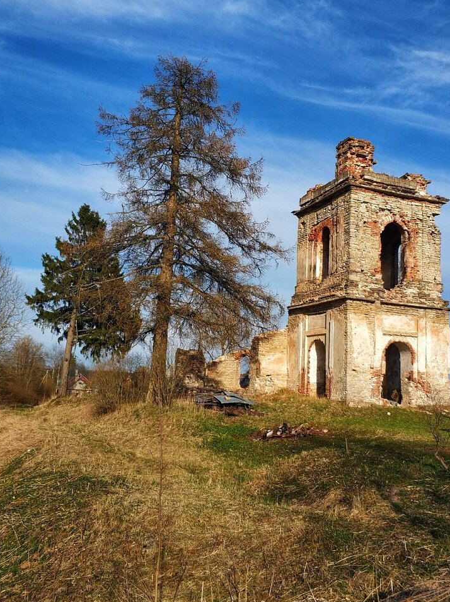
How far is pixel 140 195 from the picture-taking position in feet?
52.7

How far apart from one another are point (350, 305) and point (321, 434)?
663 cm

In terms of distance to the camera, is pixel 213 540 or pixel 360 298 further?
pixel 360 298

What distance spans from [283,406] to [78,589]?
13.0 m

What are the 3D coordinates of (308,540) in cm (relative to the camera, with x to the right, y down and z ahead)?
(94, 266, 579)

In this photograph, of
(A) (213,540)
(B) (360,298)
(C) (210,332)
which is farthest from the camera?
(B) (360,298)

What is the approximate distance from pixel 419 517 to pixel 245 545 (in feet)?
7.26

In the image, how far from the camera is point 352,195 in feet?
61.4

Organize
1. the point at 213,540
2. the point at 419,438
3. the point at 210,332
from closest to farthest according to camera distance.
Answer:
1. the point at 213,540
2. the point at 419,438
3. the point at 210,332

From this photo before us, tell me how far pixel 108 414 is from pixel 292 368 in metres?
9.49

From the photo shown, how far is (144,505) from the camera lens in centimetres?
704

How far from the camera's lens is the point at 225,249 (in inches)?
616

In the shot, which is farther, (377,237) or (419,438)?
(377,237)

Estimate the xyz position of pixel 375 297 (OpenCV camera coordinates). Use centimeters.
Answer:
(547, -13, 1831)

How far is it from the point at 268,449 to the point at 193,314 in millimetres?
5151

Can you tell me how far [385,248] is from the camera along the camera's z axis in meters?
23.3

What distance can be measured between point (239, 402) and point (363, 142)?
1099 cm

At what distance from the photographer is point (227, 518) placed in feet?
21.7

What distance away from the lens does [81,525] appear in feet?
20.9

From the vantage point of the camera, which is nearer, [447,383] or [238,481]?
[238,481]

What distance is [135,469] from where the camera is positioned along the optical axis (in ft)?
29.0

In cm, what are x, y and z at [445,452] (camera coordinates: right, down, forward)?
(441, 301, 1016)

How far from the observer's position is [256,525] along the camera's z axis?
6.36m
